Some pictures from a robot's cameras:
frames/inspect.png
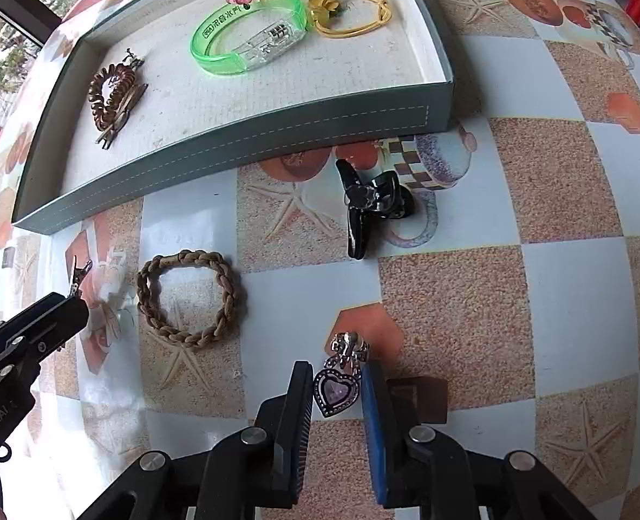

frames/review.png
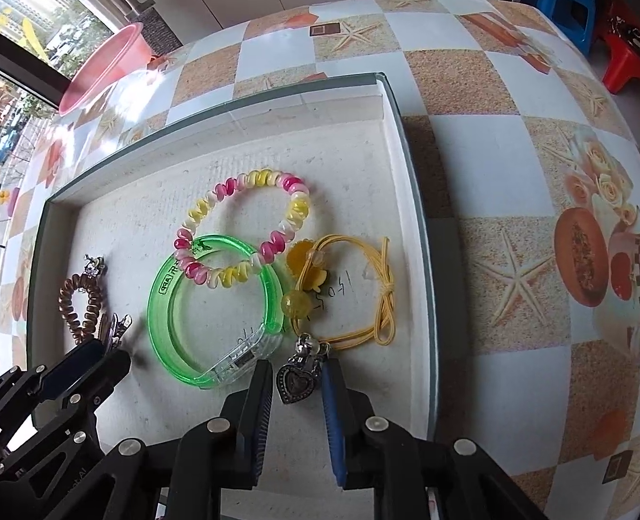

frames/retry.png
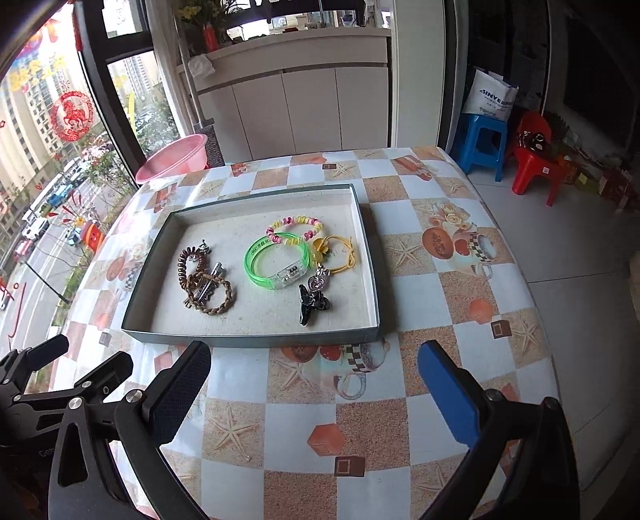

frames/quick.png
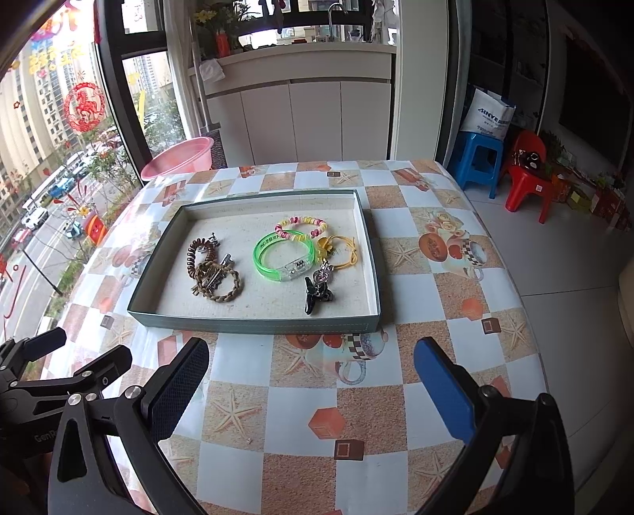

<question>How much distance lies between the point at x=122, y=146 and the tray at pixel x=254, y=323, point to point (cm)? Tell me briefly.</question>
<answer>Roughly 128.7 cm in a straight line.</answer>
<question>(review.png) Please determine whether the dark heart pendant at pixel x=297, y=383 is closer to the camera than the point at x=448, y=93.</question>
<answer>yes</answer>
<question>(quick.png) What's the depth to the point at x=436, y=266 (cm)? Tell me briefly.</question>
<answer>Roughly 28.6 cm from the viewpoint.</answer>
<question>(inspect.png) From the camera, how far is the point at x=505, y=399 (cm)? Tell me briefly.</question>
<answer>Somewhere near 11.3 cm.</answer>
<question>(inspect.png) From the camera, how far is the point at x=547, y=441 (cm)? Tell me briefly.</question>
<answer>Somewhere near 10.3 cm.</answer>
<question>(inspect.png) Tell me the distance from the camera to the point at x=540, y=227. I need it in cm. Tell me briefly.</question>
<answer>Around 12.3 cm.</answer>
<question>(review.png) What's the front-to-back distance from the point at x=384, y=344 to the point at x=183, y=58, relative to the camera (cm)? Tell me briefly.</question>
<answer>Depth difference is 11.5 cm.</answer>
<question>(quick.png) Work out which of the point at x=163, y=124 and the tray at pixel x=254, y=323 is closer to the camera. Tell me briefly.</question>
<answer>The tray at pixel x=254, y=323 is nearer.</answer>
